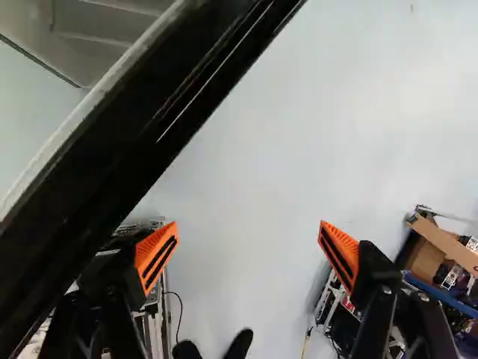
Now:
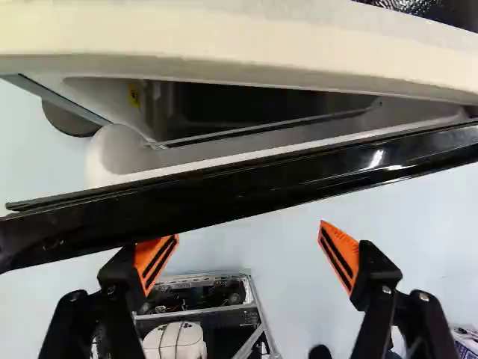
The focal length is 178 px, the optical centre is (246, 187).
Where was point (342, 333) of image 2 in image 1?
[262, 272]
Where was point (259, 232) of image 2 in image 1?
[176, 178]
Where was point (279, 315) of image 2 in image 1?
[201, 261]
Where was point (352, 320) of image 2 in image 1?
[272, 261]
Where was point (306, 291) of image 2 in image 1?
[229, 237]
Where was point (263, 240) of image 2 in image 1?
[181, 187]
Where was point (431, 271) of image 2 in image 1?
[339, 218]
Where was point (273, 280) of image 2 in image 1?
[194, 229]
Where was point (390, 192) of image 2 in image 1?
[312, 145]
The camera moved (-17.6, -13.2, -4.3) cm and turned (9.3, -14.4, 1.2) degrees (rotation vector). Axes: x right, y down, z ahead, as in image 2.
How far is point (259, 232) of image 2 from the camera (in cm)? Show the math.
In image 1: (176, 178)
Lens distortion: small
Without the rotation = (176, 178) rotated by (-9.3, 14.4, -1.2) degrees = (224, 208)
Disparity in x = 224 - 259 = -35 px
Pixels from centre = 224 - 246 = -22 px
Depth = (focal length * move right - pixels from centre * move ahead) / disparity = (178 * (-17.6) - (-22) * (-4.3)) / (-35) = (-3132.8 - 94.6) / (-35) = -3227.4 / (-35) = 92.2 cm
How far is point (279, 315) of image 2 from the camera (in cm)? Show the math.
In image 1: (201, 261)
Lens distortion: small
Without the rotation = (201, 261) rotated by (-9.3, 14.4, -1.2) degrees = (247, 295)
Disparity in x = 247 - 279 = -32 px
Pixels from centre = 247 - 246 = 1 px
Depth = (focal length * move right - pixels from centre * move ahead) / disparity = (178 * (-17.6) - 1 * (-4.3)) / (-32) = (-3132.8 - (-4.3)) / (-32) = -3128.5 / (-32) = 97.8 cm
